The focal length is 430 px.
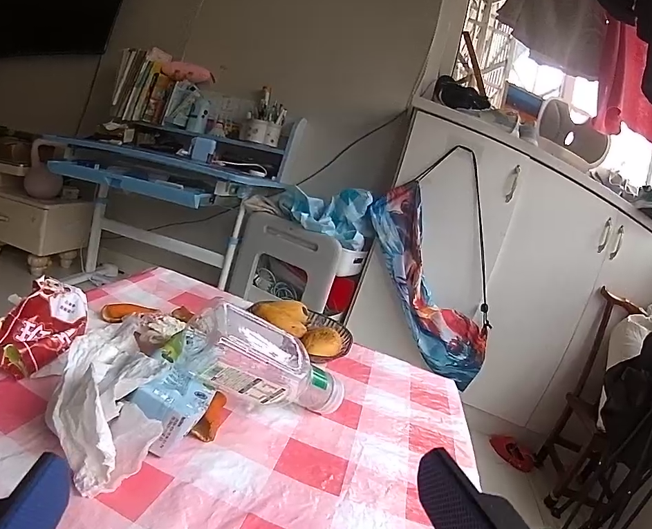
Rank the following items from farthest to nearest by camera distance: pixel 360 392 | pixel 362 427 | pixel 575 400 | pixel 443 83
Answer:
pixel 443 83 > pixel 575 400 > pixel 360 392 > pixel 362 427

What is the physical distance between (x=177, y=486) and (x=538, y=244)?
4.470 feet

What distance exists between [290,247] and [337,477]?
3.546 feet

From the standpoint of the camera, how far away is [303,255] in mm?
1348

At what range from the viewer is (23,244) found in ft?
4.546

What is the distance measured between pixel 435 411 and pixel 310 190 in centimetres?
121.4

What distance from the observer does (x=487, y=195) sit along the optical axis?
4.287 feet

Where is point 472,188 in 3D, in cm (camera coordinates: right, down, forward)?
(47.7, -25.6, 131.0)

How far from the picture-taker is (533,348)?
4.451 ft

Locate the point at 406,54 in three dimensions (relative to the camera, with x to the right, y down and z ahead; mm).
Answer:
(339, -815, 1488)

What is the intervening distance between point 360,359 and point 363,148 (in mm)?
1142

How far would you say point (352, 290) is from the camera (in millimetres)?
1405

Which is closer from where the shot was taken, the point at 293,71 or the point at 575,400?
the point at 575,400

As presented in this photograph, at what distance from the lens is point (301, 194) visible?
1380 mm

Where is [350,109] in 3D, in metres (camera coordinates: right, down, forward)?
(0.109, -0.588, 1.543)

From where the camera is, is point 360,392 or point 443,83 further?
point 443,83

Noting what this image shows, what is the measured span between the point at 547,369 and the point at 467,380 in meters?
0.329

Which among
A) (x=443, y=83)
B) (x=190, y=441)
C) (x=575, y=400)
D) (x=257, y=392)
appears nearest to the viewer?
(x=190, y=441)

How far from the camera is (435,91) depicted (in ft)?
5.162

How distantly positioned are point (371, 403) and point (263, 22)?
5.192 ft

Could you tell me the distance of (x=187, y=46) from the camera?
1.567 meters

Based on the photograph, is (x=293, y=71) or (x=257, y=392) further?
(x=293, y=71)

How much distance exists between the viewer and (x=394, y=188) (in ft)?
4.369
